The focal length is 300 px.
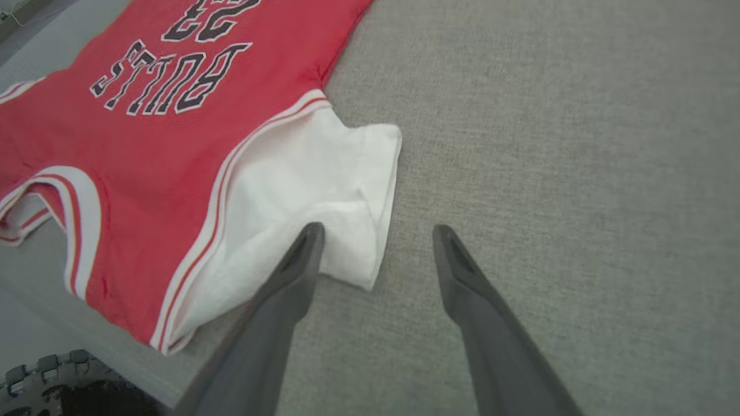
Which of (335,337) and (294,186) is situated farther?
(294,186)

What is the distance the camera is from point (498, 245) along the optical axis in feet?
0.40

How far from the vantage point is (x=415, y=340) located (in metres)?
0.12

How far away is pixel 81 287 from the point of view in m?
0.16

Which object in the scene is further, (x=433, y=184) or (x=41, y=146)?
(x=41, y=146)

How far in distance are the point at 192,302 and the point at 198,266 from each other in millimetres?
17

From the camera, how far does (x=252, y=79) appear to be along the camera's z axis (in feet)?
0.63

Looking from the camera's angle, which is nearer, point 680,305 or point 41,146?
point 680,305

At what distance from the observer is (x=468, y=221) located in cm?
12.7

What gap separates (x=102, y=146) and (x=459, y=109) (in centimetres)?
24.3

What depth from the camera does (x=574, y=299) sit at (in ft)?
0.36

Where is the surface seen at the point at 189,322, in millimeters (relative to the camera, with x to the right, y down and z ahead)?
(-83, 53, 134)

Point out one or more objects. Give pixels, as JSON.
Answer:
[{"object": "treaded wheel", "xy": [42, 386]}]

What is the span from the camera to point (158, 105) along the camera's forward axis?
206 mm

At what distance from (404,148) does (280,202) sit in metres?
0.07

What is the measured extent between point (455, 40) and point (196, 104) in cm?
17.0

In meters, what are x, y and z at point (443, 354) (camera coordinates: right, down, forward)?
(0.028, 0.056, 0.114)

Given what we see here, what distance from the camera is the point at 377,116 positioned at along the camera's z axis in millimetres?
155
